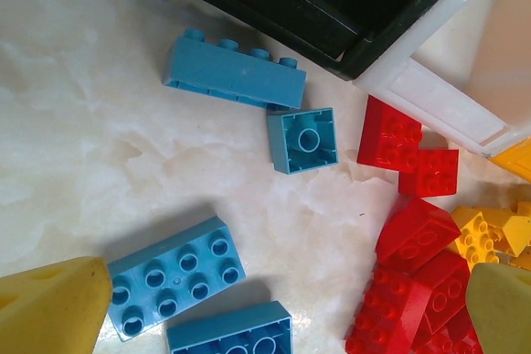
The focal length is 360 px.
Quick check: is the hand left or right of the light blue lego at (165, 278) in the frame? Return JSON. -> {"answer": "right"}
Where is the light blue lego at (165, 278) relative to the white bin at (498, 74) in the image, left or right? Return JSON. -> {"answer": "left"}
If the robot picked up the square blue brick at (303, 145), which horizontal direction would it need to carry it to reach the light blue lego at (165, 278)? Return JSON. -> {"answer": "left"}
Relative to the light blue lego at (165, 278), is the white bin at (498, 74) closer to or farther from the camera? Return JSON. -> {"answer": "farther"}
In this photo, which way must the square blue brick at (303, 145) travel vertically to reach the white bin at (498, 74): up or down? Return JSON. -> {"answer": "up"}
